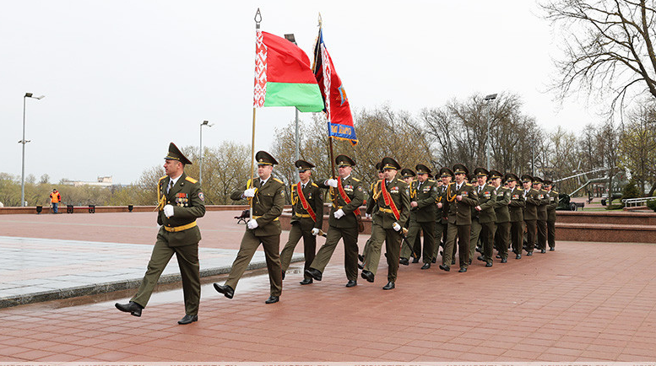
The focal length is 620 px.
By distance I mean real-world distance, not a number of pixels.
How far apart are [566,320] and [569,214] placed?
63.1ft

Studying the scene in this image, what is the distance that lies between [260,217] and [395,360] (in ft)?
10.7

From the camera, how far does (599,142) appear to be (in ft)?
211

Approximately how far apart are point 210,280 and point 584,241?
45.1ft

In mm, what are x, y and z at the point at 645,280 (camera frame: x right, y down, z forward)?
(5394, 1656, 10454)

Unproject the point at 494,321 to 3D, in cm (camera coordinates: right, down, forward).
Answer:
(187, 156, 694)

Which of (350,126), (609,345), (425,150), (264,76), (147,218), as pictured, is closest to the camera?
(609,345)

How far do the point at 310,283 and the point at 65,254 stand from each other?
6.24 m

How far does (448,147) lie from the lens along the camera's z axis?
63.4m

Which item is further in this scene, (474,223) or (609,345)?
(474,223)

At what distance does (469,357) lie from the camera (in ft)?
17.7

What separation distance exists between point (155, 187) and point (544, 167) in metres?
45.3

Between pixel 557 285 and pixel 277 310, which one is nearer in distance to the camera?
pixel 277 310

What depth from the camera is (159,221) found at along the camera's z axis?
681 centimetres

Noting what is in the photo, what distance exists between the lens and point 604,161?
6984 cm

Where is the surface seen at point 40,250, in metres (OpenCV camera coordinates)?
(-6.54, 1.53, 14.29)

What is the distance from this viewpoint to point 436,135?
64.1m

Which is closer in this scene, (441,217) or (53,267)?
(53,267)

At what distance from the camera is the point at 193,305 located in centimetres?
691

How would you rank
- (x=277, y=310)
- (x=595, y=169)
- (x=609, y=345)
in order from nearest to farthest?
(x=609, y=345) < (x=277, y=310) < (x=595, y=169)

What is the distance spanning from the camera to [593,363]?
515cm

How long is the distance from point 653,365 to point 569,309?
2610 millimetres

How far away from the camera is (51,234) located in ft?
66.1
